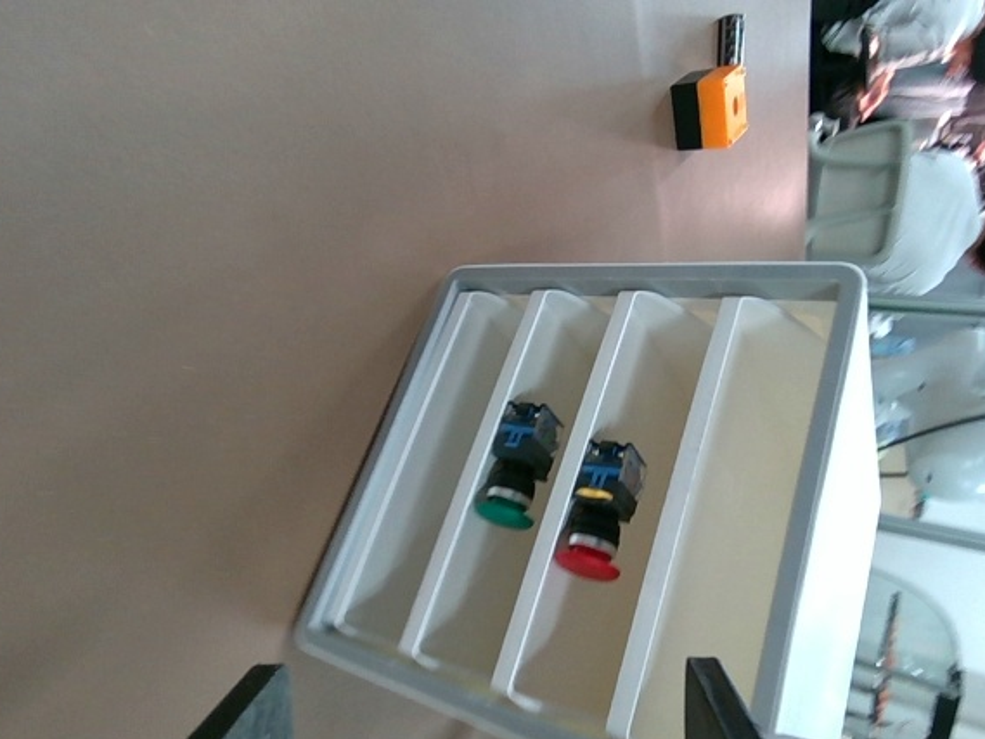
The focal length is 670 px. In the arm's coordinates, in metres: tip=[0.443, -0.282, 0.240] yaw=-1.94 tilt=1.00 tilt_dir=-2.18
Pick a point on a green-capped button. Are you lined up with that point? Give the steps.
Green-capped button: pixel (516, 476)
Where the gripper would land if it went straight down: (45, 484)
Offset right in the picture: about 0.206 m
Offset up in the picture: about -0.044 m
Picture right, in the arm's axes = (cos(yaw), sin(yaw)) = (cos(-1.94), sin(-1.94)) = (-0.361, -0.933)
Picture up, in the arm's axes = (-sin(yaw), cos(yaw)) = (0.933, -0.361)
Move = offset right * picture right + offset up * picture up = 0.206 * (-0.361, -0.933) + (-0.044) * (0.933, -0.361) = (-0.115, -0.176) m
New position = tip + move = (0.443, -0.282) + (-0.115, -0.176) = (0.328, -0.458) m
Distance to move = sqrt((-0.115)^2 + (-0.176)^2) = 0.210 m
Lined up (within 0.02 m)? 0.210 >= 0.02, so no
